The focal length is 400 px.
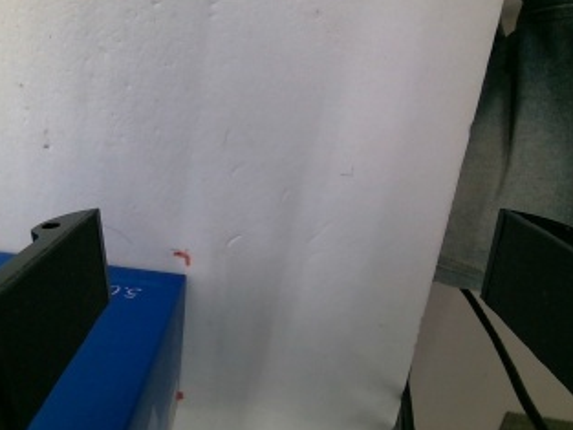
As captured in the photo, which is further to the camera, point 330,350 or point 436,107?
point 330,350

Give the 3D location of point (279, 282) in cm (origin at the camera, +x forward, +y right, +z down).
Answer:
(23.1, -0.5, 3.9)

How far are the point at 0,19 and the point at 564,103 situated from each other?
0.37 metres

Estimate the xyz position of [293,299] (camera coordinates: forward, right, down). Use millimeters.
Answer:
(235, 4, 50)

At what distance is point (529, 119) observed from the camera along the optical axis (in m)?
0.31

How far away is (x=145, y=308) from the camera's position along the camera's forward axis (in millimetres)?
186

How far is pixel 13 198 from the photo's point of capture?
0.674 ft

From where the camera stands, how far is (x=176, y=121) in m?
0.20

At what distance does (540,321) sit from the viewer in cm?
8.6

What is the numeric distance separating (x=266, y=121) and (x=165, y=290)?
0.10 metres

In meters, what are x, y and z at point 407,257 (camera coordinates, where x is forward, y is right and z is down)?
(0.233, 0.069, 0.024)

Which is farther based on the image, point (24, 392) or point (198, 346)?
point (198, 346)

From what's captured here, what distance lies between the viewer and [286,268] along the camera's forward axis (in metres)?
0.23

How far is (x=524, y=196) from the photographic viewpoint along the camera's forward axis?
30.8 cm

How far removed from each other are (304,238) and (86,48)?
14.9 cm

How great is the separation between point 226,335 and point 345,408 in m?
0.09

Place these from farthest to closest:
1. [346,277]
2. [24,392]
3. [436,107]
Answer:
1. [346,277]
2. [436,107]
3. [24,392]

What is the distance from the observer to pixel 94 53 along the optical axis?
190 millimetres

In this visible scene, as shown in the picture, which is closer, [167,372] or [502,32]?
[167,372]

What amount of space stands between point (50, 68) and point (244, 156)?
10.6 centimetres

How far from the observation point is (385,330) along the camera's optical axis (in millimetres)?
246

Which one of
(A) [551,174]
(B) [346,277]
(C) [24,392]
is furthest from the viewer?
(A) [551,174]
